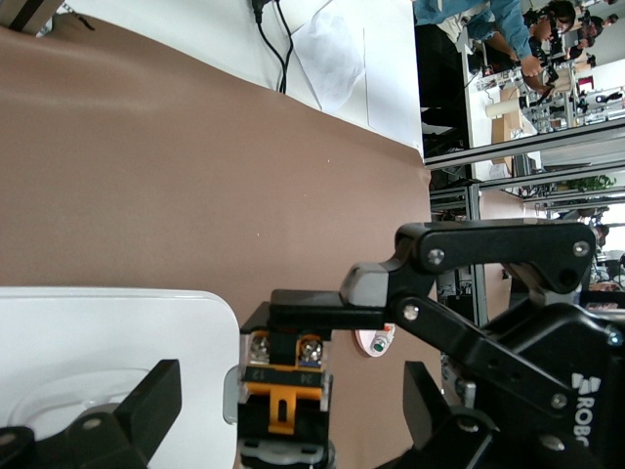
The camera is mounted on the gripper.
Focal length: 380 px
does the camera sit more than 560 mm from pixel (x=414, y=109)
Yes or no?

Yes.

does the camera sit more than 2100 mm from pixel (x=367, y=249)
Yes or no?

No.

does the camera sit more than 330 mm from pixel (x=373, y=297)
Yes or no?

No.

